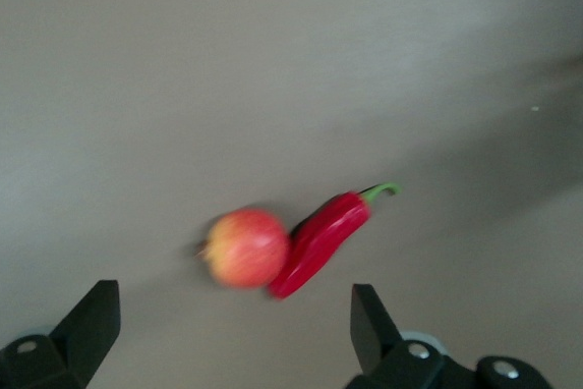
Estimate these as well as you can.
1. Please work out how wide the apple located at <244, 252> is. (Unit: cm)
Approximately 8 centimetres.
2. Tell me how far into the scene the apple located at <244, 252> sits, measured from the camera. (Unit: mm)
I'd estimate 355 millimetres.
